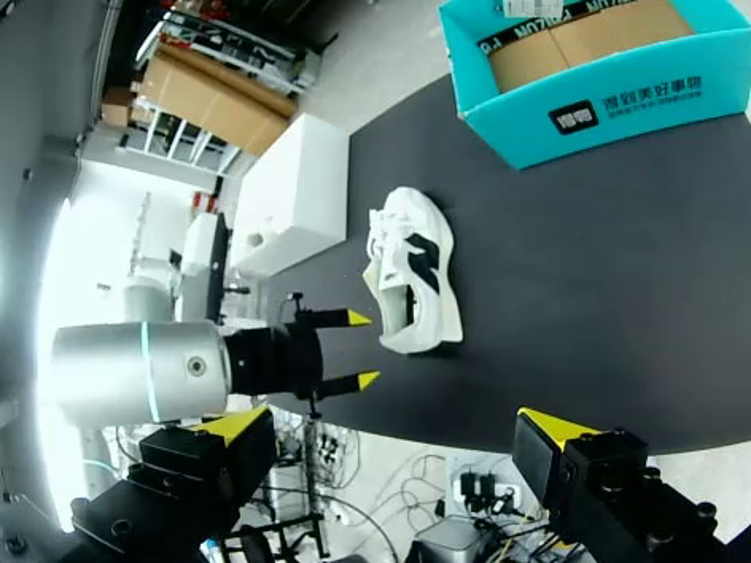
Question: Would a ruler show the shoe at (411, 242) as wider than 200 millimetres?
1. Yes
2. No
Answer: 2

